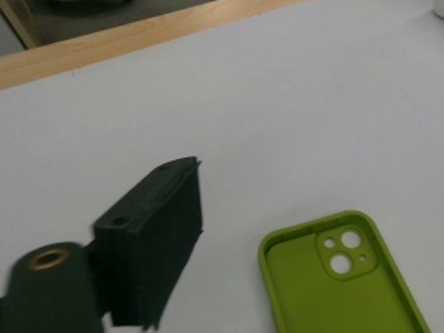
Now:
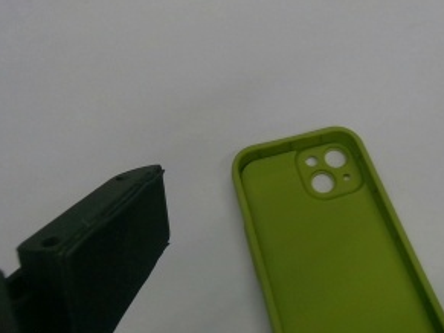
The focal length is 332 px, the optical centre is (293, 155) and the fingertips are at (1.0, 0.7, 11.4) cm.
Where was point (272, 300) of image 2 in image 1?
out of view
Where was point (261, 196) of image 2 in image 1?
[285, 278]
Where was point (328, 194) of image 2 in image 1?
[346, 275]
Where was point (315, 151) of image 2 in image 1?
[332, 233]
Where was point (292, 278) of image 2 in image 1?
out of view
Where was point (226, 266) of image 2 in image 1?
out of view
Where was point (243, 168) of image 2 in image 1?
[268, 251]
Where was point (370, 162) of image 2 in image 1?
[383, 243]
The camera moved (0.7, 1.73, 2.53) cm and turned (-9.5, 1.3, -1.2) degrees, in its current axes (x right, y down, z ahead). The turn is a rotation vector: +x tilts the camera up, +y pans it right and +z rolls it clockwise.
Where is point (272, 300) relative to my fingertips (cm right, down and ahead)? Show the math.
In image 1: out of view, so can't triangulate
Depth: about 15.1 cm
Right of the camera = (x - centre x) * depth / focal length = (272 - 293) * 15.1 / 332 = -1.0 cm
Down from the camera = (y - centre y) * depth / focal length = (300 - 155) * 15.1 / 332 = 6.6 cm
Offset = (right, down, depth) - fingertips = (-1.0, 6.6, 15.1) - (1.0, 0.7, 11.4) = (-2.0, 5.9, 3.7) cm
If I closed now, would that point be between the fingertips? no
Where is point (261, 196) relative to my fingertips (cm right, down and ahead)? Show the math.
In image 1: (285, 278)
Lens distortion: small
Without the rotation = (285, 278) rotated by (9.5, -1.3, 1.2) degrees = (276, 218)
Disparity in y = 218 - 196 = 22 px
Pixels from centre = 218 - 155 = 63 px
Depth = (focal length * move down - pixels from centre * move ahead) / disparity = (332 * 1.73 - 63 * 2.53) / 22 = (574.36 - 159.39) / 22 = 414.97 / 22 = 18.9 cm
Right of the camera = (x - centre x) * depth / focal length = (261 - 293) * 18.9 / 332 = -1.8 cm
Down from the camera = (y - centre y) * depth / focal length = (196 - 155) * 18.9 / 332 = 2.3 cm
Offset = (right, down, depth) - fingertips = (-1.8, 2.3, 18.9) - (1.0, 0.7, 11.4) = (-2.8, 1.6, 7.5) cm
If I closed now, would that point be between the fingertips? no
